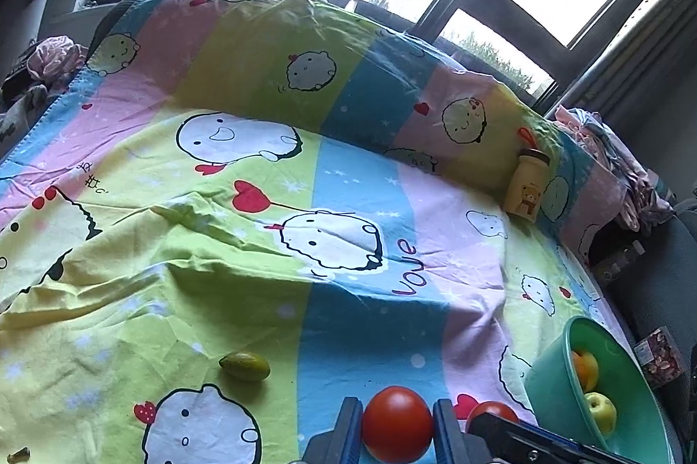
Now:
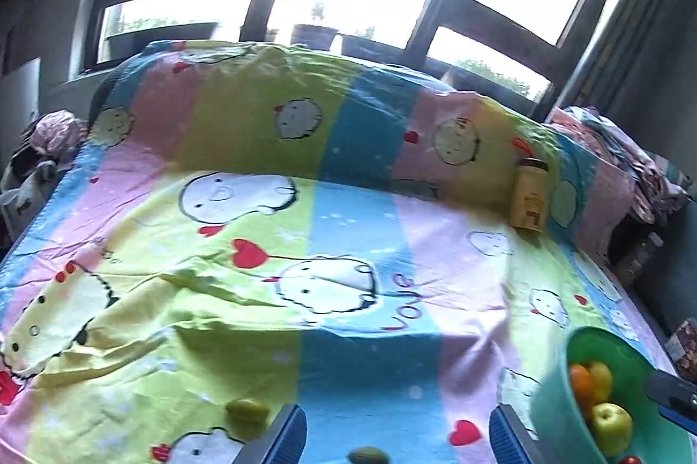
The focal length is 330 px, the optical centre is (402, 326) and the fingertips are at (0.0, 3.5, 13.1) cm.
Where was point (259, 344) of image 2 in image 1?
[261, 294]
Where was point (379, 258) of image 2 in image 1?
[383, 221]
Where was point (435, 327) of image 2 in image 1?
[442, 297]
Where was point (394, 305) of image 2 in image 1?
[400, 270]
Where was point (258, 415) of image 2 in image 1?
[257, 373]
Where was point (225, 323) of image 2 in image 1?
[227, 266]
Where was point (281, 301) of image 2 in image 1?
[286, 250]
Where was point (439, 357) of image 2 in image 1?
[443, 328]
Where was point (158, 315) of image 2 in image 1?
[147, 252]
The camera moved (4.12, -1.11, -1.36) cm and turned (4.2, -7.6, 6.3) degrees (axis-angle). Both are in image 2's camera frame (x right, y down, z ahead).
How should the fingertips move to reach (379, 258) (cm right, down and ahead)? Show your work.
Same point in image 1: (383, 221)
Lens distortion: small
With the camera's turn undone = (383, 221) rotated by (-4.2, 7.6, -6.3) degrees = (417, 247)
Shift in x = 417 - 379 = 38 px
Pixels from centre = 417 - 402 = 15 px
Depth = (focal length * move right - pixels from centre * move ahead) / shift = (330 * 4.12 - 15 * (-1.36)) / 38 = (1359.6 - (-20.4)) / 38 = 1380 / 38 = 36.3 cm
Right of the camera = (x - centre x) * depth / focal length = (379 - 402) * 36.3 / 330 = -2.5 cm
Down from the camera = (y - centre y) * depth / focal length = (258 - 326) * 36.3 / 330 = -7.5 cm
From the fingertips = (right, down, depth) - fingertips = (-2.5, -7.5, 36.3) - (0.0, 3.5, 13.1) = (-2.5, -11.0, 23.2) cm
Between the fingers? no
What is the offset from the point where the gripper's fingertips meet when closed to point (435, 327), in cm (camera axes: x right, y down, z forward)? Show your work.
Same point in image 1: (442, 297)
Lens distortion: small
With the camera's turn undone = (442, 297) rotated by (-4.2, 7.6, -6.3) degrees = (485, 314)
Shift in x = 485 - 435 = 50 px
Pixels from centre = 485 - 402 = 83 px
Depth = (focal length * move right - pixels from centre * move ahead) / shift = (330 * 4.12 - 83 * (-1.36)) / 50 = (1359.6 - (-112.88)) / 50 = 1472.48 / 50 = 29.4 cm
Right of the camera = (x - centre x) * depth / focal length = (435 - 402) * 29.4 / 330 = 2.9 cm
Down from the camera = (y - centre y) * depth / focal length = (327 - 326) * 29.4 / 330 = 0.1 cm
From the fingertips = (right, down, depth) - fingertips = (2.9, 0.1, 29.4) - (0.0, 3.5, 13.1) = (2.9, -3.4, 16.3) cm
Between the fingers? no
